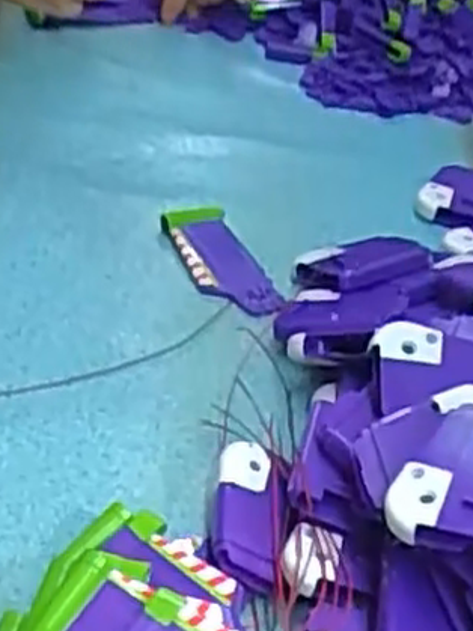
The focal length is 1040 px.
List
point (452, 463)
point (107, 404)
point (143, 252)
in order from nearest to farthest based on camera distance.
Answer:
point (452, 463) < point (107, 404) < point (143, 252)

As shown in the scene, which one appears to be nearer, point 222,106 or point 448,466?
point 448,466

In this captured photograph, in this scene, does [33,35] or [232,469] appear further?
[33,35]

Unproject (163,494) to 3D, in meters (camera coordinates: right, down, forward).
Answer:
(-0.031, 0.075, 0.429)

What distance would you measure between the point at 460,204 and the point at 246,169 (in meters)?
0.14

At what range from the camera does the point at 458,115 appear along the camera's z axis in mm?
729

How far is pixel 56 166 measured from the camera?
0.64m

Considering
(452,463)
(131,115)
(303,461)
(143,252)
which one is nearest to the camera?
(452,463)

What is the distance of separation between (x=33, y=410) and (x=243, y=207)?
19.7 cm

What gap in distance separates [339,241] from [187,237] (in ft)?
0.28

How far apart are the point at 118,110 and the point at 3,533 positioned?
384 mm

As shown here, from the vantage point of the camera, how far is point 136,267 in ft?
1.84

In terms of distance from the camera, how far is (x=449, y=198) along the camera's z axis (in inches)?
24.05

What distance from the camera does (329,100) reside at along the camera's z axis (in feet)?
2.38

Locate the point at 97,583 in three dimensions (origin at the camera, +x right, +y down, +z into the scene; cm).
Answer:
(-4.6, 8.9, 33.8)

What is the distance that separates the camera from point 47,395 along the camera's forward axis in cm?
47.0

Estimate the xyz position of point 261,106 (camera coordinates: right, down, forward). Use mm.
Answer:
(17, -143, 726)

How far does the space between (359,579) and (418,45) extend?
0.46 meters

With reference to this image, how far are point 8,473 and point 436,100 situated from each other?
432 mm

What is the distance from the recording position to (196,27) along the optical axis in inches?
31.63

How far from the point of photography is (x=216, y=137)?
679 mm

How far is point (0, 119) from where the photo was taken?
70.7 centimetres

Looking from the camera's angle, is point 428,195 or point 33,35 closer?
point 428,195
